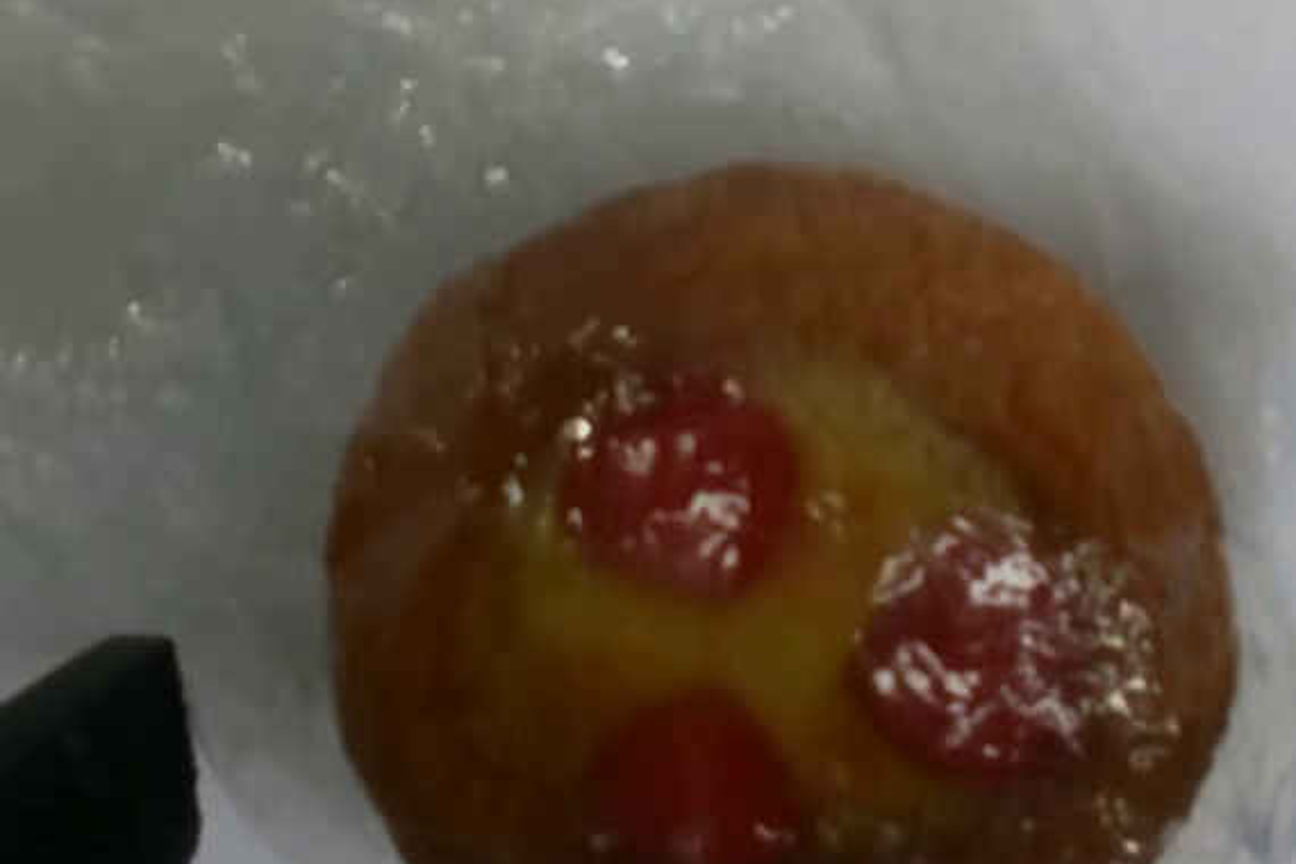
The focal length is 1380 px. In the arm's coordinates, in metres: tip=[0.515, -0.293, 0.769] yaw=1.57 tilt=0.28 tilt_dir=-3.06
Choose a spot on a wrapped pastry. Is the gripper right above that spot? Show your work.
Wrapped pastry: pixel (785, 558)
Where the gripper would land: (761, 743)
Error right in the image ≈ 0.001 m
Error up in the image ≈ 0.019 m
Image right, in the arm's axes = (cos(yaw), sin(yaw)) = (cos(1.57), sin(1.57)) = (0.001, 1.000)
Image up, in the arm's axes = (-sin(yaw), cos(yaw)) = (-1.000, 0.001)
Move = error right · image right + error up · image up = 0.001 · (0.001, 1.000) + 0.019 · (-1.000, 0.001) = (-0.019, 0.001) m
Target = tip + move = (0.515, -0.293) + (-0.019, 0.001) = (0.496, -0.292) m
Length of the move = √((-0.019)² + 0.001²) = 0.019 m
Lined up (within 0.02 m)? 0.019 < 0.02, so yes
